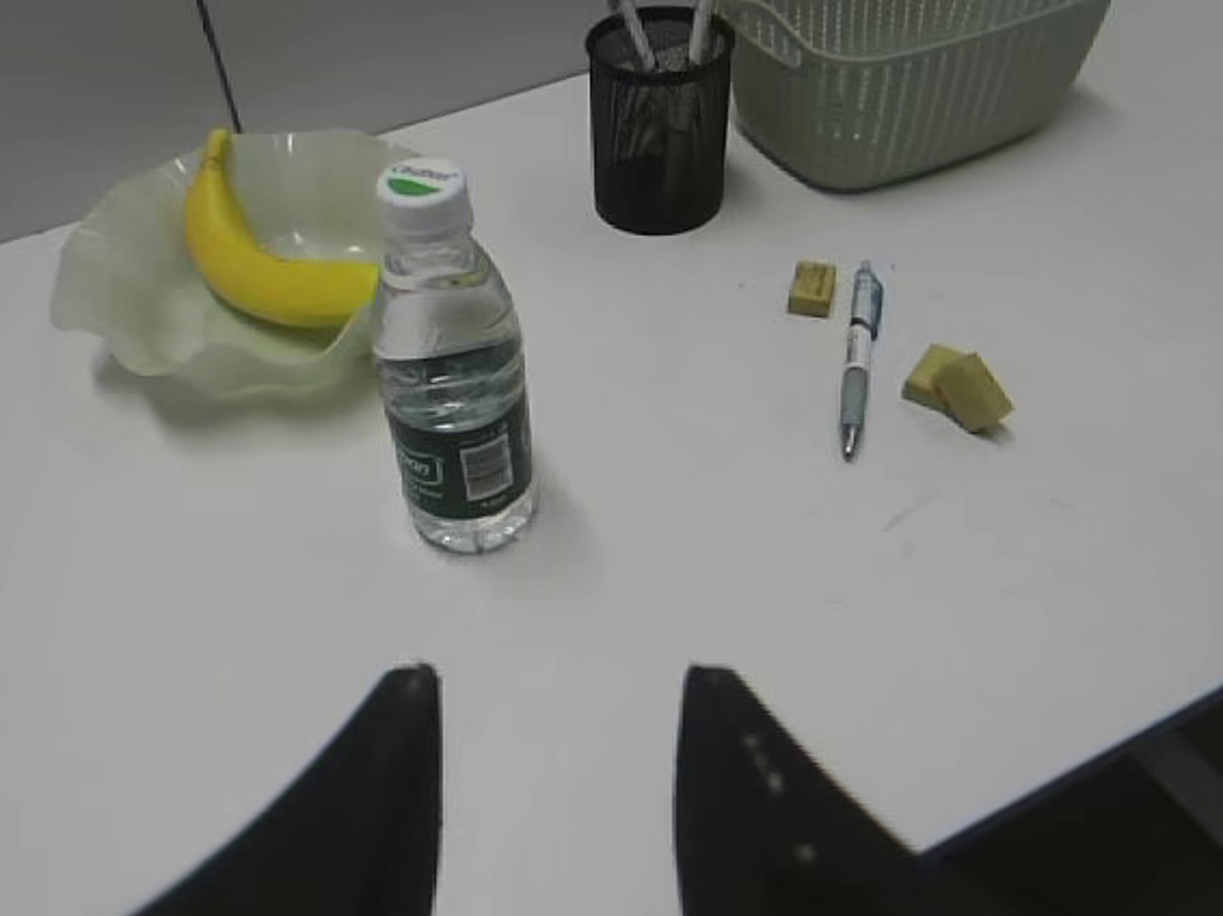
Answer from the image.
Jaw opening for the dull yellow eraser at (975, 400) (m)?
0.026 m
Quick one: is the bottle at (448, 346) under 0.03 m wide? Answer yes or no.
no
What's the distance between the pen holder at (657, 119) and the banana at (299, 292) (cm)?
21.2 cm
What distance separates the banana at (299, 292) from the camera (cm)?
54.3 cm
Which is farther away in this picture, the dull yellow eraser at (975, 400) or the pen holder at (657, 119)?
the pen holder
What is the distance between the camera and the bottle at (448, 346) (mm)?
385 mm
